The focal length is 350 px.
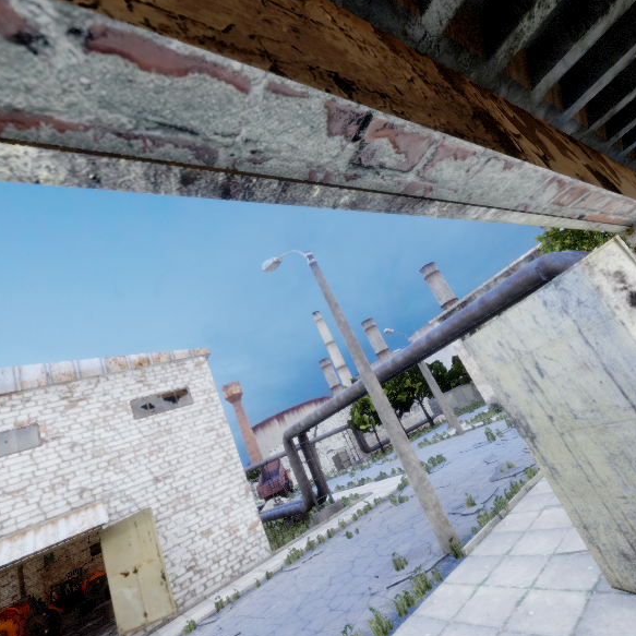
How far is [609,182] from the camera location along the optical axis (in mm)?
2397

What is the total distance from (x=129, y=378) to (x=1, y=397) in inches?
190

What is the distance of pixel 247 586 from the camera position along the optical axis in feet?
43.3

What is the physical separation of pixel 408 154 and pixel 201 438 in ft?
63.6

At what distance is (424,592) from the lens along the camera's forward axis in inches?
268

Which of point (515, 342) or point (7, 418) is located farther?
point (7, 418)

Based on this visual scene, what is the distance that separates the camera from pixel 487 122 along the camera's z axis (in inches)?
57.5

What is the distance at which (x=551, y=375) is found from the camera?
14.7 feet

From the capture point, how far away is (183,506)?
16189mm

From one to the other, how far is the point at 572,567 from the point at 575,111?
6.81 m

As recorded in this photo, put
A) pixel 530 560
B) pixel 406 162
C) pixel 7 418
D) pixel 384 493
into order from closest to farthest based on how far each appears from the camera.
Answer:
pixel 406 162, pixel 530 560, pixel 7 418, pixel 384 493

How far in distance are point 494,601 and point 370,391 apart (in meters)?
4.97

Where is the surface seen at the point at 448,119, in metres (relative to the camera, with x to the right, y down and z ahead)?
(0.45, -0.67, 1.20)

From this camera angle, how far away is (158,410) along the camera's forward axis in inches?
1042

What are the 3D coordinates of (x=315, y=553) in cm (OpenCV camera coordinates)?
(-7, 918, 1331)

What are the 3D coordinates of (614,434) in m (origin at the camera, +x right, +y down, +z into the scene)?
(3.46, 1.36, 3.94)

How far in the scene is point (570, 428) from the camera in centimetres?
445

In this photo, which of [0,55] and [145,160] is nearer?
[0,55]

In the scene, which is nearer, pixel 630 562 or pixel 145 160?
pixel 145 160

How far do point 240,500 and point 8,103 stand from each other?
1968cm

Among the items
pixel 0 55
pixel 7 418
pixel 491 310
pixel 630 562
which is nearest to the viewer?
pixel 0 55

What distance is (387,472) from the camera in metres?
26.0

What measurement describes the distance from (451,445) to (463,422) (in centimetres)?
1293
